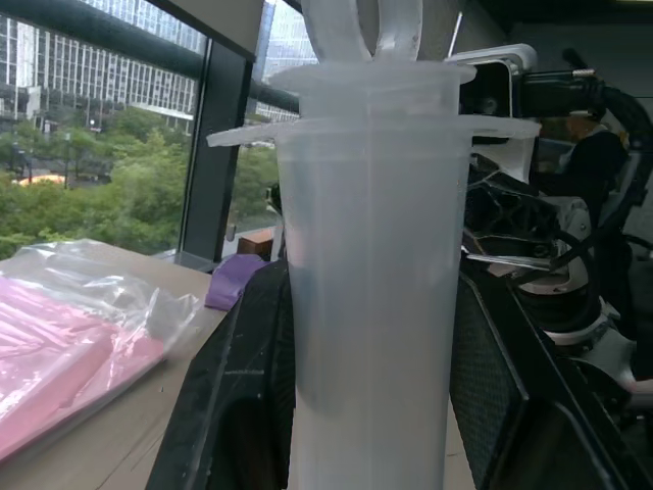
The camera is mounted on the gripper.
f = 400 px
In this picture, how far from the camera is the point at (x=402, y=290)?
It's about 0.072 m away.
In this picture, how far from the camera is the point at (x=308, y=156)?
It's about 0.069 m away.
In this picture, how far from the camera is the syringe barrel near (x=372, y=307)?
It's about 0.073 m away.
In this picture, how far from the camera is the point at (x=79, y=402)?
It's about 0.335 m away.
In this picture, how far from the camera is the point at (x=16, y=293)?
It's about 0.449 m away.
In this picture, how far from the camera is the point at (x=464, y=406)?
It's about 0.075 m away.
